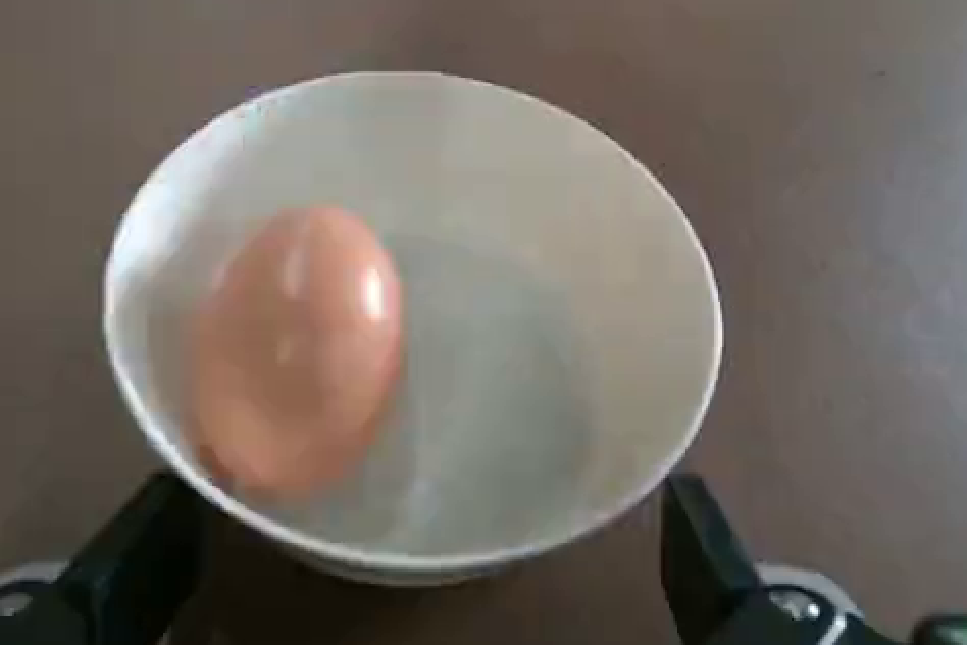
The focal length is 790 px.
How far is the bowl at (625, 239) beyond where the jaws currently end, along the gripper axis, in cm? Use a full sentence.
The forward offset of the bowl at (625, 239) from the gripper's fingertips along the approach axis is 3.4 centimeters.
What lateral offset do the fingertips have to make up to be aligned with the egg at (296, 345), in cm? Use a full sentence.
To line the gripper up with the egg at (296, 345), it needs to move 2.5 centimeters left.
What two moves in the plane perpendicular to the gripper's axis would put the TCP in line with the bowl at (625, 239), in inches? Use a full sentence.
It's 1.7 inches right and 1.7 inches up in the gripper's frame.
